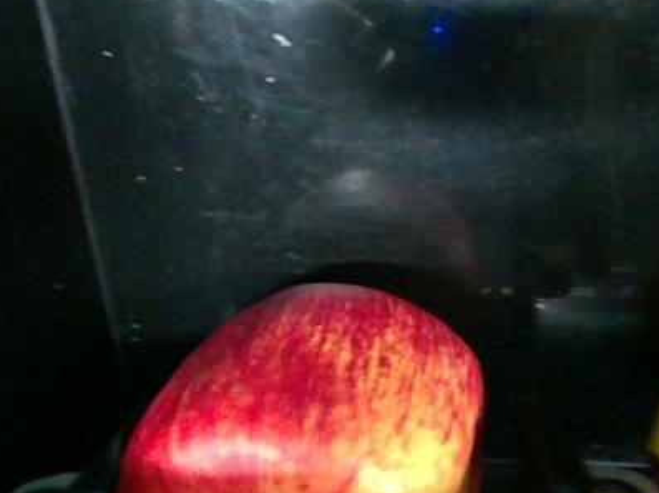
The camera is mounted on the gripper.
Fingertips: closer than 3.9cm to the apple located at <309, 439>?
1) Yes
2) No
2
